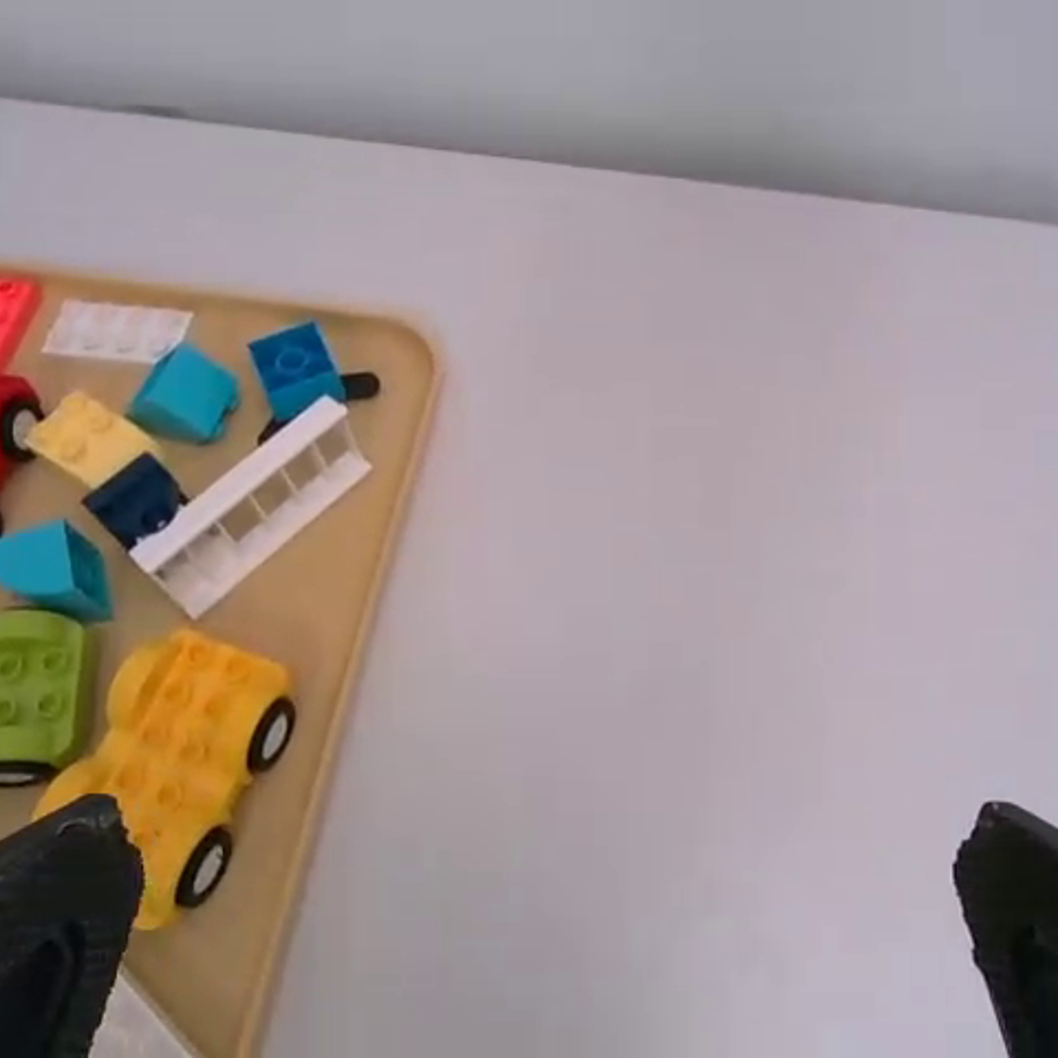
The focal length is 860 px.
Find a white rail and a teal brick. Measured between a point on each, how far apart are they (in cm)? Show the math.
White rail: pixel (252, 508), depth ~ 34.0 cm
Teal brick: pixel (186, 395), depth ~ 36.5 cm
Difference across the image ~ 6.1 cm
Depth difference = 36.5 - 34.0 = 2.5 cm
Total distance = sqrt(difference across the image**2 + depth difference**2) = sqrt(6.1**2 + 2.5**2) = 6.6 cm
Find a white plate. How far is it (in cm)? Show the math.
Location: (117, 331)
Opposite edges: (51, 325), (180, 340)
Span in pixels = sqrt((180 - 51)**2 + (340 - 325)**2) = 130 px
Actual span ~ 6.4 cm
Distance from the camera = focal length * actual span / span in pixels = 860 * 6.4 / 130 = 42.3 cm
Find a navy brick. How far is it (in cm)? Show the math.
Location: (137, 499)
Opposite edges: (106, 526), (171, 476)
Span in pixels = sqrt((171 - 106)**2 + (526 - 476)**2) = 82 px
Actual span ~ 3.1 cm
Distance from the camera = focal length * actual span / span in pixels = 860 * 3.1 / 82 = 32.5 cm
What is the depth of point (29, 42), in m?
0.482
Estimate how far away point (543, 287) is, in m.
0.421
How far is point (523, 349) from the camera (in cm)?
40.4
